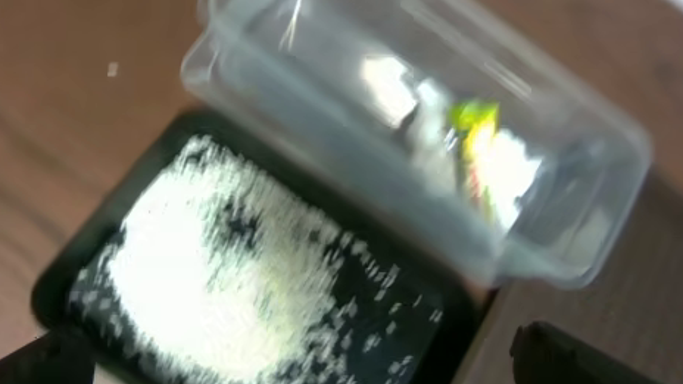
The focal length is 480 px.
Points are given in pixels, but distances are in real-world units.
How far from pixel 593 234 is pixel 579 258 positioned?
21mm

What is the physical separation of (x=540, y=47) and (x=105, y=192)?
17.22 inches

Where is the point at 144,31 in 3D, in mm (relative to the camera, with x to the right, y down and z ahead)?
(-169, -138, 393)

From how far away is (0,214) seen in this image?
32.8 cm

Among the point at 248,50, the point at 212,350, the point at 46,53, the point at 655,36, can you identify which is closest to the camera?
the point at 248,50

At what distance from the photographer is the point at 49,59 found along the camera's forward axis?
36.5 cm

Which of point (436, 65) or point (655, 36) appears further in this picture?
point (655, 36)

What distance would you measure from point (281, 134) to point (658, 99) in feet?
1.325

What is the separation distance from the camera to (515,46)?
0.354 meters

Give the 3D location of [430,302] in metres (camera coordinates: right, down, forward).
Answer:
(0.070, 0.089, 0.395)

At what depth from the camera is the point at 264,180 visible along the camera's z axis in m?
0.384

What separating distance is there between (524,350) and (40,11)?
43.9 cm

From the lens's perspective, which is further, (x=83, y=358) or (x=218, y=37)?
(x=218, y=37)

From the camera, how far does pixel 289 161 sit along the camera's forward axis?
1.292 ft

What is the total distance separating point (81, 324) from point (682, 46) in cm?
65.4

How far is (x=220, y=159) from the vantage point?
1.242 feet

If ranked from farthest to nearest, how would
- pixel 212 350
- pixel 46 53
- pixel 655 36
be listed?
pixel 655 36
pixel 46 53
pixel 212 350

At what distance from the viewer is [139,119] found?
372 millimetres

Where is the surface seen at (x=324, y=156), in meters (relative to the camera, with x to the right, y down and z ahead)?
(-0.015, -0.029, 0.396)

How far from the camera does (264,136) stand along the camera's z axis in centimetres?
39.3

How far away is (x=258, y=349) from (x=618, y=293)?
32.1 centimetres

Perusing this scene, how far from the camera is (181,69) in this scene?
390 millimetres

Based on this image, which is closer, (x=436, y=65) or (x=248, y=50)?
(x=248, y=50)
